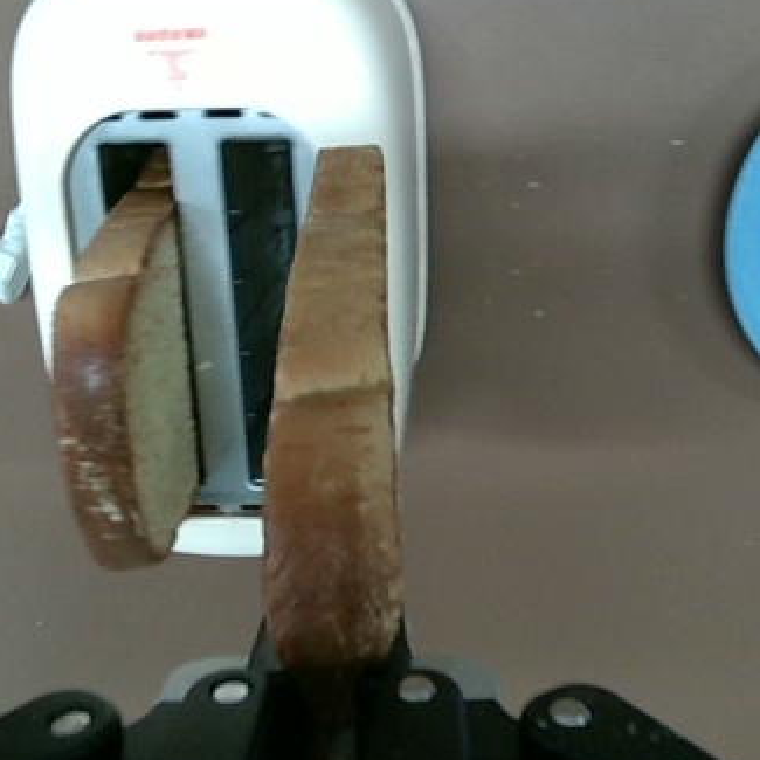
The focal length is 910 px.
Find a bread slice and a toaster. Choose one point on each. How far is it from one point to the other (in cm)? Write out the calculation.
Bread slice: at (120, 354), depth ≈ 24.8 cm
Toaster: at (239, 54), depth ≈ 28.6 cm
Offset across the image ≈ 9.5 cm
Depth offset = 28.6 - 24.8 = 3.8 cm
Total distance = √(offset across the image² + depth offset²) = √(9.5² + 3.8²) = 10.2 cm
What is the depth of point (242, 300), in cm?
32.0
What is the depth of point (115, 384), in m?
0.247
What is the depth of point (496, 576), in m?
0.527
